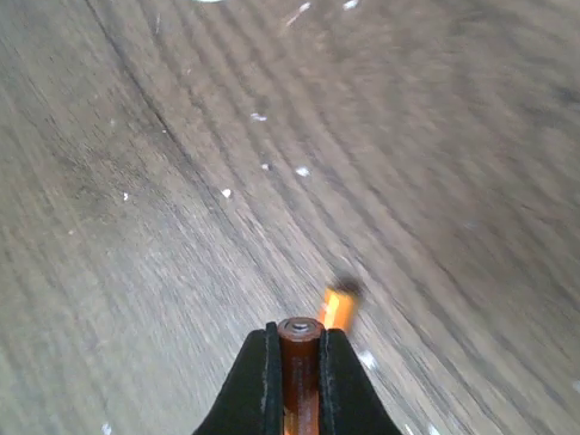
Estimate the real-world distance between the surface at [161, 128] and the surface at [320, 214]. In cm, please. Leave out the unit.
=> 7.2
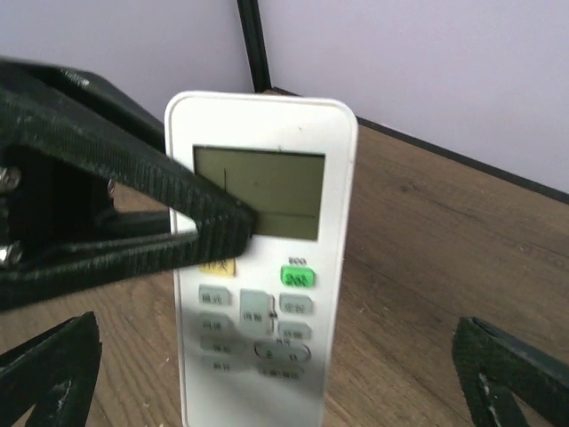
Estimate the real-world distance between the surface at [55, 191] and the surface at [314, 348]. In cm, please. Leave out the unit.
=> 9.7
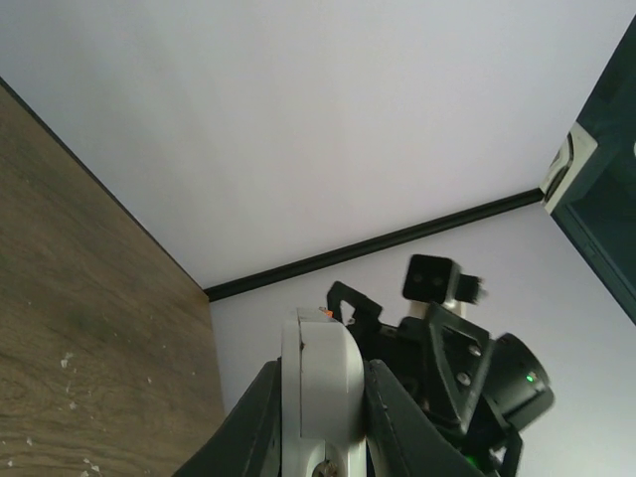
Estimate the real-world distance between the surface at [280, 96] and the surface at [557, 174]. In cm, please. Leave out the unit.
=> 269.7
